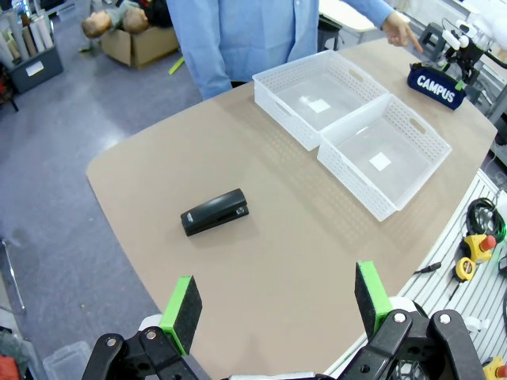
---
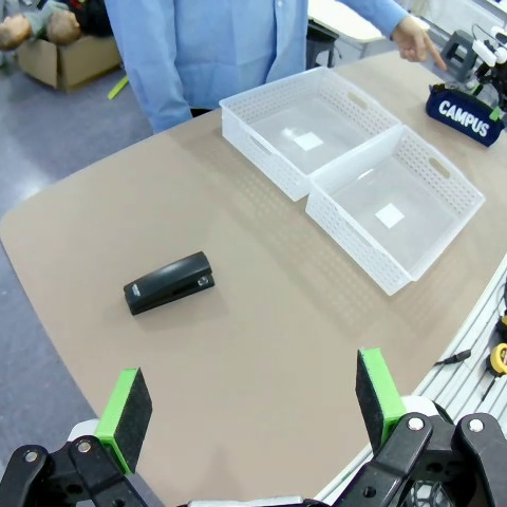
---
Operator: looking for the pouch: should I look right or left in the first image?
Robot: right
